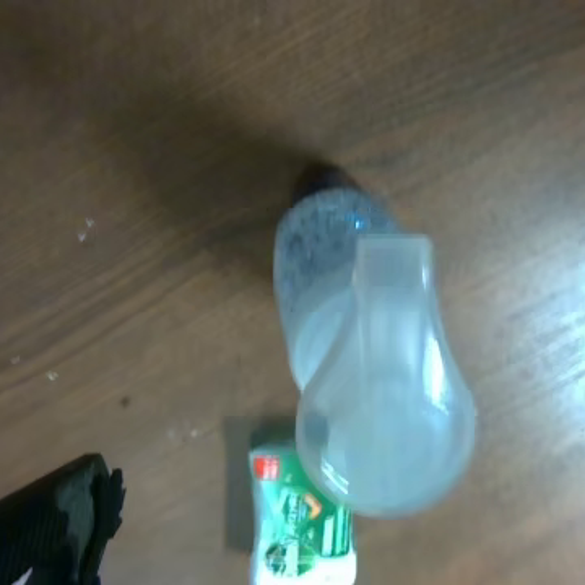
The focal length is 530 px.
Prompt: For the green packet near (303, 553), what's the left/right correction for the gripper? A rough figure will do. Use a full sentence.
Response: The lateral shift required before the jaws line up with the green packet near (303, 553) is 0.03 metres left.

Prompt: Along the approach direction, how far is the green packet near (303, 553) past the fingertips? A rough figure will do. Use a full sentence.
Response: To be level with the green packet near (303, 553), the gripper must still advance 0.12 metres.

